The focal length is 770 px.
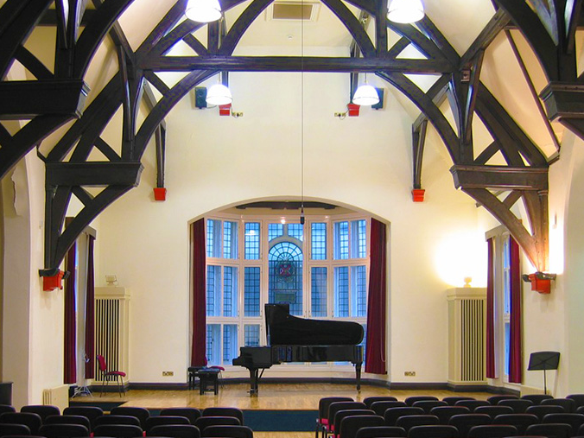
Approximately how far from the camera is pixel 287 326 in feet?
44.2

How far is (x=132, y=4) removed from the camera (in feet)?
30.9

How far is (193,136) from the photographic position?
1443cm

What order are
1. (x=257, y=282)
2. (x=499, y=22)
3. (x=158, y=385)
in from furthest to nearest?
(x=257, y=282) → (x=158, y=385) → (x=499, y=22)

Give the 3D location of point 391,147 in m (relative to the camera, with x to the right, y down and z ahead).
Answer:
(1.89, -1.36, 14.56)

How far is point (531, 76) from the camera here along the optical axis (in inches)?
381

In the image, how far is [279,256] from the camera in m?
16.9

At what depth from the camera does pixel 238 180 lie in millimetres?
14411

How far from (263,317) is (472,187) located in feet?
23.2

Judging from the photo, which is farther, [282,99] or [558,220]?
[282,99]

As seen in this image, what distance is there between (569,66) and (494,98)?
3.93 metres

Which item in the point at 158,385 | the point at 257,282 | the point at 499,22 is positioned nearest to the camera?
the point at 499,22

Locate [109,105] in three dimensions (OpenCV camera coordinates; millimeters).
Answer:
(-2486, -1540, 10483)

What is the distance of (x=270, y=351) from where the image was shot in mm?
13289

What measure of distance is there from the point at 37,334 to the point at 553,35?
7.34 metres

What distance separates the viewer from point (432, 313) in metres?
14.4

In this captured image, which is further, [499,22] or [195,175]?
[195,175]

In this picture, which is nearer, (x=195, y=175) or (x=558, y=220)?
(x=558, y=220)

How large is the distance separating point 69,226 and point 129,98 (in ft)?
6.38

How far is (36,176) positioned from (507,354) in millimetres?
8253

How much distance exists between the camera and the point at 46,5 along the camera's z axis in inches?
285

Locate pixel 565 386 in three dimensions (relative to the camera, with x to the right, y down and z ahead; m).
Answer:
(3.57, 2.19, 10.00)

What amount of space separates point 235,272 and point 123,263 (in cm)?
308
